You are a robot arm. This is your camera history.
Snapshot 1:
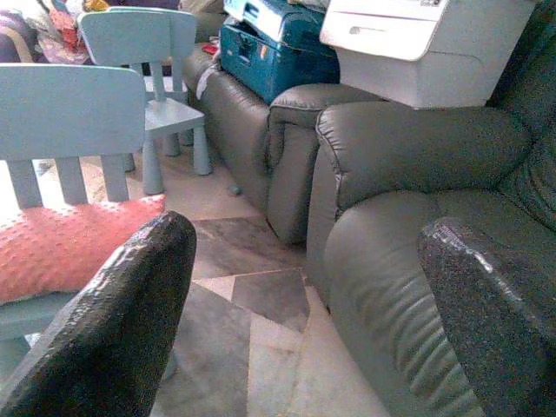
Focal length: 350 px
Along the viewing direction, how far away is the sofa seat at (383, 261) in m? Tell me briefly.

Close to 0.674 m.

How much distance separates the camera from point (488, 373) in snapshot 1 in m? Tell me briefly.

It's 0.074 m away.

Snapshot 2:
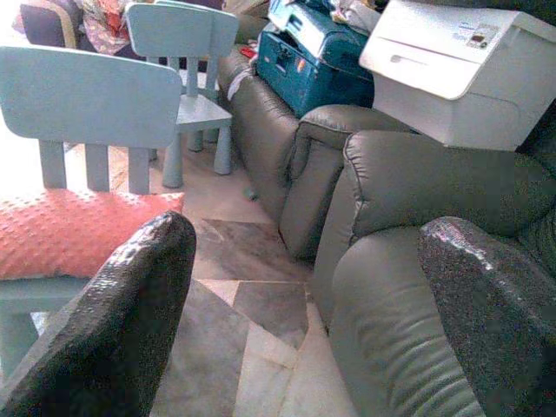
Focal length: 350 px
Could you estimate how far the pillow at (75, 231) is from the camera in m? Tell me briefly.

Approximately 0.698 m.

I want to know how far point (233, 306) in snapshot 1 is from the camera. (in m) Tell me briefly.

The camera is 1.078 m from point (233, 306) in snapshot 1.

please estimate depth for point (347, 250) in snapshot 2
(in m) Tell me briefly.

It's about 0.838 m away.

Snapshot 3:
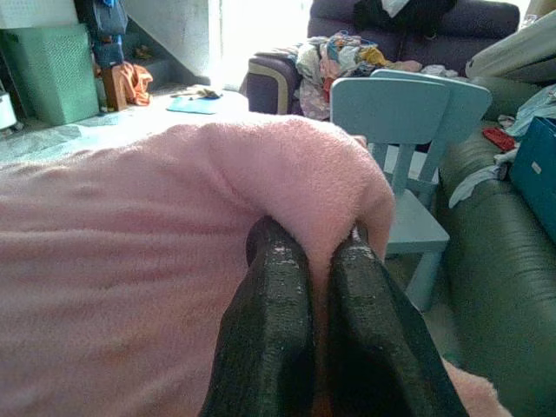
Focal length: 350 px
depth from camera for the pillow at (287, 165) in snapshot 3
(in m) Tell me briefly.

That's 0.090 m.

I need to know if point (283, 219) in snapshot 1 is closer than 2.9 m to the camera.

yes

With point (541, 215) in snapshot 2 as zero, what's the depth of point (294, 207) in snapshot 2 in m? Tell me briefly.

by 0.267 m

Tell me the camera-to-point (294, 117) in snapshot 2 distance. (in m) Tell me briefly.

About 1.189 m from the camera.

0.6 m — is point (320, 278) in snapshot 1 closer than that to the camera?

no

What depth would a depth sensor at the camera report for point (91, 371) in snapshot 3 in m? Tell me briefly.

0.089 m.

